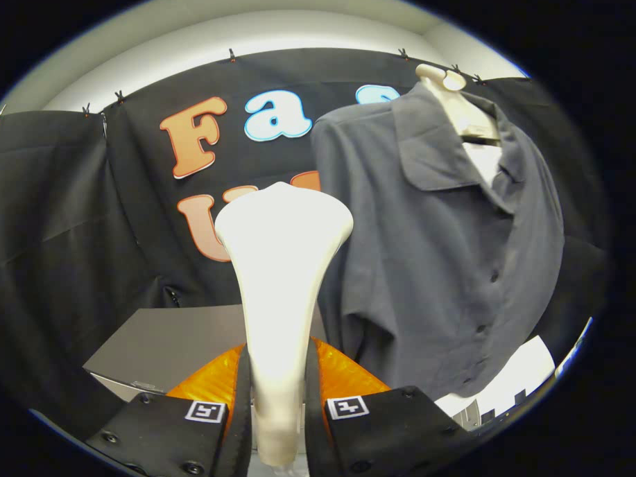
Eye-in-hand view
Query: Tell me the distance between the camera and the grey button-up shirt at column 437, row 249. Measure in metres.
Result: ~0.228 meters
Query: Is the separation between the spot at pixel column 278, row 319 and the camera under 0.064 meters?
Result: No
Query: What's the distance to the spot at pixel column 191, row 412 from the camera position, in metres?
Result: ~0.046 meters
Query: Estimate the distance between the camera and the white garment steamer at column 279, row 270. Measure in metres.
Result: ~0.121 meters
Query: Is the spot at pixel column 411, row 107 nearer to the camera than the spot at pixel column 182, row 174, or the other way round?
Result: The spot at pixel column 411, row 107
